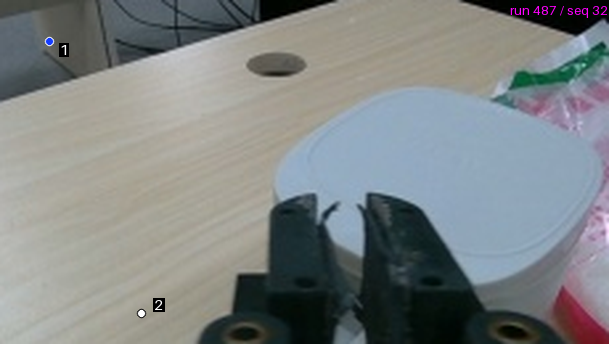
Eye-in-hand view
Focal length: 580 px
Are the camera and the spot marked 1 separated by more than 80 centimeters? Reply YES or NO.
YES
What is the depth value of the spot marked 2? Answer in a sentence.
It's 26.1 centimeters away.
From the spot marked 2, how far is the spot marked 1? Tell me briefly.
Estimated: 199.5 centimeters.
